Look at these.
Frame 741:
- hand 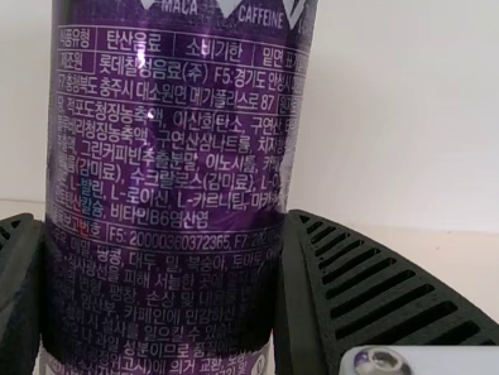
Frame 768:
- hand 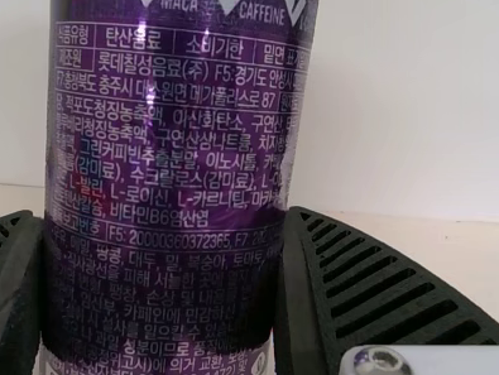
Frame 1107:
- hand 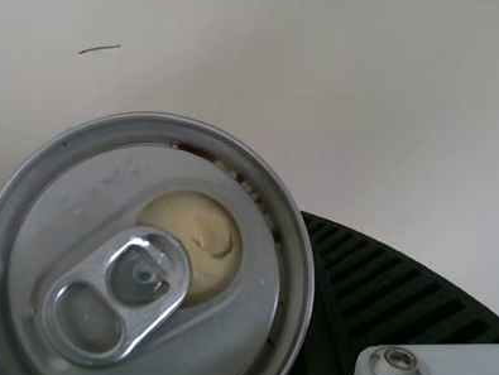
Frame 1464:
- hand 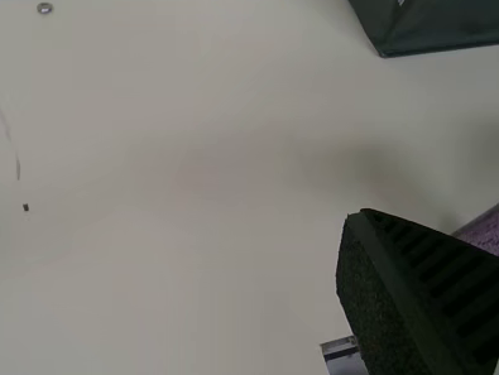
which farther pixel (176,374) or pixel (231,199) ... pixel (231,199)
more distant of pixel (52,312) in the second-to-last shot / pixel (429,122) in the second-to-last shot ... pixel (429,122) in the second-to-last shot
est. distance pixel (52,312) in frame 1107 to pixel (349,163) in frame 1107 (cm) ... 21.1
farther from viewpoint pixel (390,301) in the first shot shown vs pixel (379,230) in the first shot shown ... pixel (379,230) in the first shot shown
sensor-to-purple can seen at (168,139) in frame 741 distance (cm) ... 8.7
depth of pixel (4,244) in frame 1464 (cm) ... 34.0
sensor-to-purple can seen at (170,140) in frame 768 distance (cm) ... 8.7
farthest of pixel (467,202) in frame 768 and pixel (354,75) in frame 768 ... pixel (467,202) in frame 768
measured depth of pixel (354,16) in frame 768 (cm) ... 20.5
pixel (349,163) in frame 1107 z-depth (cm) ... 27.0
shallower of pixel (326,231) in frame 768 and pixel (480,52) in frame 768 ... pixel (326,231) in frame 768
